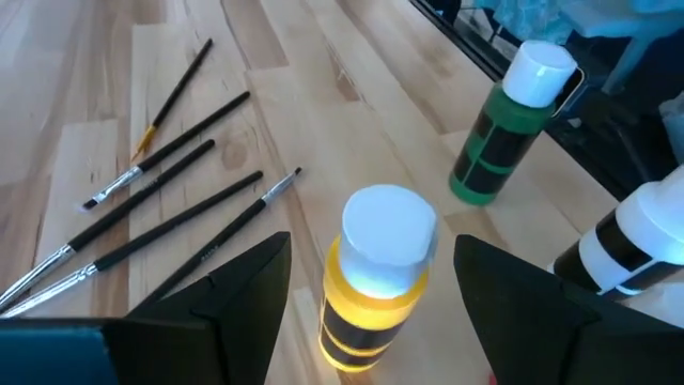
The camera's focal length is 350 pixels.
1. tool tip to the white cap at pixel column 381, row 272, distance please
The gap is 2 centimeters.
